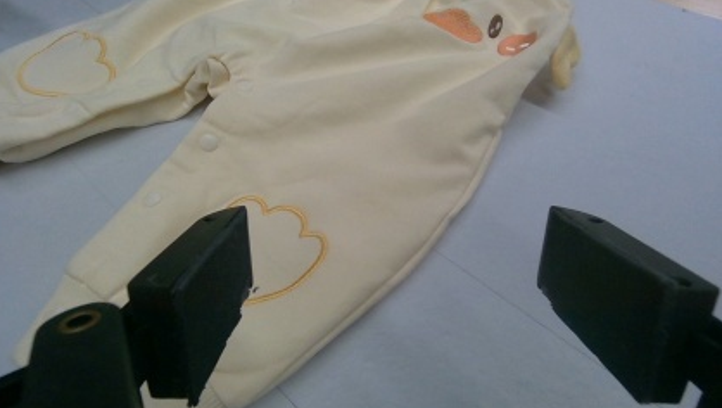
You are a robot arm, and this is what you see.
> For this image, determine the depth of point (555, 125).
about 23.0 cm
> What's the camera depth reading for the trousers at (341, 128)?
about 21.9 cm
> For point (430, 177) and point (365, 376), which is farther from the camera?
point (430, 177)
> What depth would a depth sensor at the camera report for point (703, 334)?
about 6.3 cm
> Determine whether point (634, 350) is positioned at a distance of less than 4 cm from the camera.
no
> How far off is point (235, 360) from whoever took this picture?
about 16.0 cm
> Is the separation between point (16, 282) and the camera under 40 cm?
yes
